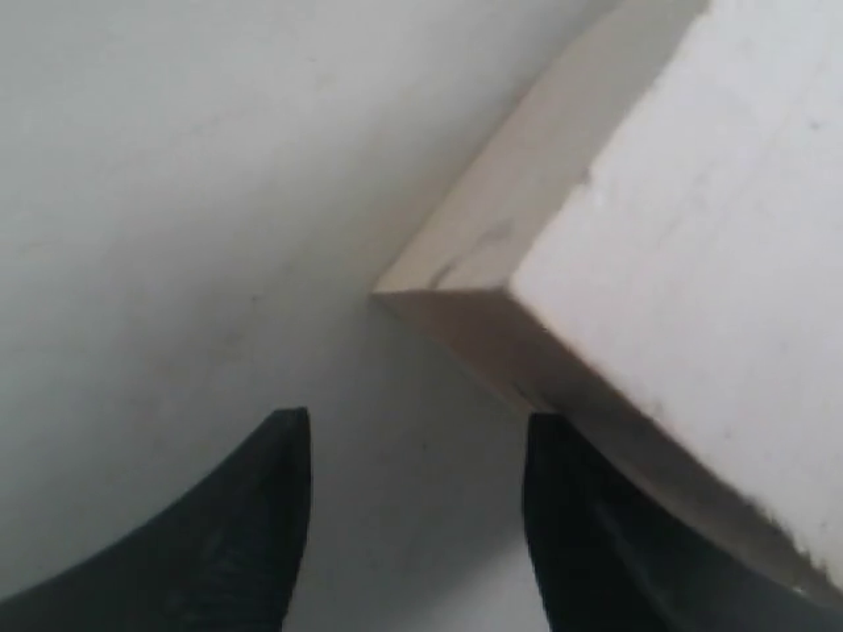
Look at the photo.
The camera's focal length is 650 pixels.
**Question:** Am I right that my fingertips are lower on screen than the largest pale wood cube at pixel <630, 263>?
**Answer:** Yes.

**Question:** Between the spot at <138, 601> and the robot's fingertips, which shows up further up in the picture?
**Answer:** In the picture, the robot's fingertips appear further up.

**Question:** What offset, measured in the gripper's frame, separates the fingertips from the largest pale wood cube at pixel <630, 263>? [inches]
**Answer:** The largest pale wood cube at pixel <630, 263> is 1.0 inches right, 1.8 inches up and 0.9 inches back.

